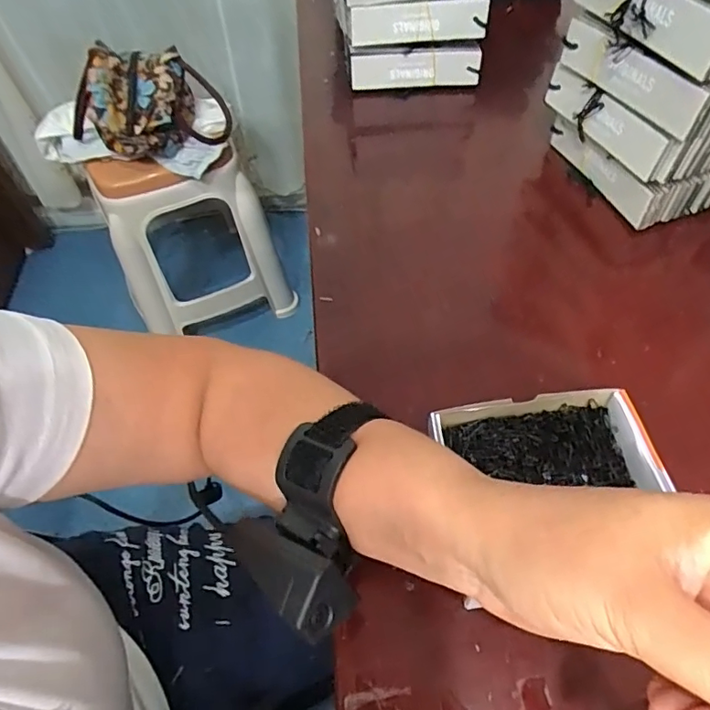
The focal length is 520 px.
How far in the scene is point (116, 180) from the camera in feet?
3.186

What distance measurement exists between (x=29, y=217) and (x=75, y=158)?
2.040ft

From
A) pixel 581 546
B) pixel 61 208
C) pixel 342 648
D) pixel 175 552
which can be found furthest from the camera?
pixel 61 208

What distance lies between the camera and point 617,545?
0.159 meters

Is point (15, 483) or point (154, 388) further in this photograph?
point (154, 388)

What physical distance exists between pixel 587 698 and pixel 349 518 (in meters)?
0.138

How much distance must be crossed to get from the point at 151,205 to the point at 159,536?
0.723m

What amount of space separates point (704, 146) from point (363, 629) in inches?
14.72

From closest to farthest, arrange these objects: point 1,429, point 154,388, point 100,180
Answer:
point 1,429 → point 154,388 → point 100,180

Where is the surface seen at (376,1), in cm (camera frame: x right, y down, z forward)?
(1.9, -31.5, 46.6)

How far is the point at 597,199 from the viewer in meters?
0.422

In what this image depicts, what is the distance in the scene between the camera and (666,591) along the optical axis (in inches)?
5.76

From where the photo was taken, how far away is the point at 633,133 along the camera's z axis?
0.375m

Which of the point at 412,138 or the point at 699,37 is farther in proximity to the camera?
the point at 412,138

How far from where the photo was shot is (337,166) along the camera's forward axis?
63.4cm

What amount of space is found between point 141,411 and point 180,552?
26.3 cm

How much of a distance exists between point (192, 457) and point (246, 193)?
881 mm

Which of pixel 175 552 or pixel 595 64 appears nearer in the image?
pixel 595 64

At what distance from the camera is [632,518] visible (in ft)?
0.540

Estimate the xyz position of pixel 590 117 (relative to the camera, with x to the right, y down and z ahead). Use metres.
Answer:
(0.181, -0.182, 0.401)

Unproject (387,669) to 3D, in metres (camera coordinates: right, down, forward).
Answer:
(0.015, 0.149, 0.248)

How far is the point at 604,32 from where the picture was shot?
363 mm

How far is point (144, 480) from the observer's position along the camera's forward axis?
30.3 cm
